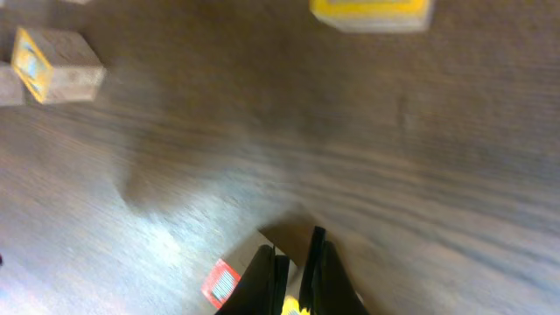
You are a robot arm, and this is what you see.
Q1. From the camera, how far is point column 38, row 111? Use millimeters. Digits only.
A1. 234

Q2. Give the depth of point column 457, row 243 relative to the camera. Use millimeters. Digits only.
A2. 111

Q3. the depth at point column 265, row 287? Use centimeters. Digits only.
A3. 6.3

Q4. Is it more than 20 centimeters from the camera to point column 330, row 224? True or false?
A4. false

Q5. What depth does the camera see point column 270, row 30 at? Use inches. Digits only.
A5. 4.9

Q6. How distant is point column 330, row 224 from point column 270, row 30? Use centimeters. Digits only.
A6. 9.3

